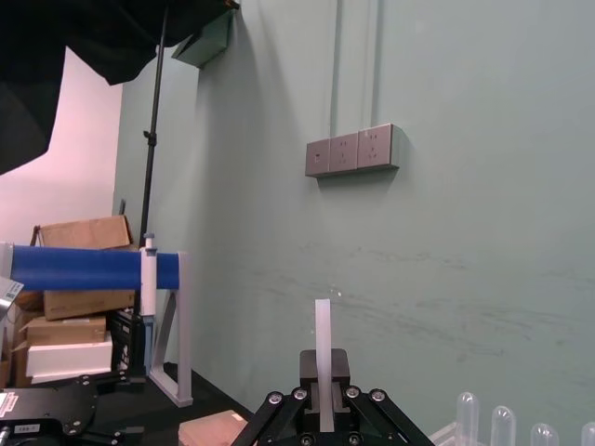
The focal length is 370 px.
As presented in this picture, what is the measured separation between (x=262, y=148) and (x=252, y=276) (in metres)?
0.41

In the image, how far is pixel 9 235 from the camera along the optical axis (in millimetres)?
2156

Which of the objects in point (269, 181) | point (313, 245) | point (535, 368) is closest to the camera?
point (535, 368)

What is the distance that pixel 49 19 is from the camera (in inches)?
44.37

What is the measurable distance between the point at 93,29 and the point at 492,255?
4.310 ft

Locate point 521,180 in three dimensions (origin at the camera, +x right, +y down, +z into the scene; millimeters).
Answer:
(361, -79, 597)

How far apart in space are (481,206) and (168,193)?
1430 mm

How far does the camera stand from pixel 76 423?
0.38m

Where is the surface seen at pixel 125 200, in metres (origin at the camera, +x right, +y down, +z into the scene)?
(-1.119, -0.183, 2.315)

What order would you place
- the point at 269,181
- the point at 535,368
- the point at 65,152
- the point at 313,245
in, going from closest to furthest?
the point at 535,368 → the point at 313,245 → the point at 269,181 → the point at 65,152

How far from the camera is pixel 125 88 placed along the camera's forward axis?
248.9cm

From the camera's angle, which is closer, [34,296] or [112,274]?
[112,274]

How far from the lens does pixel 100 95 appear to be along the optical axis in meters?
2.43

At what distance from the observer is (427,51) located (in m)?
0.74

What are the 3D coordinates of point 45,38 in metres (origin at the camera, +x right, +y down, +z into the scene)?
(-0.820, -0.611, 1.163)

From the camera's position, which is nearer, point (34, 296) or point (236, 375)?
point (236, 375)

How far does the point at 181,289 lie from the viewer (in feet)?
2.29

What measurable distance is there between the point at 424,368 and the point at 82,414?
0.57 meters

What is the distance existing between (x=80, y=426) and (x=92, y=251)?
0.32 m

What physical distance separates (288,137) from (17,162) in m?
0.83

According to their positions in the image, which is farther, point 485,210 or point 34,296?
point 34,296

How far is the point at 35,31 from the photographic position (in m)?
1.15

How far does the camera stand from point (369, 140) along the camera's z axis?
0.79 metres
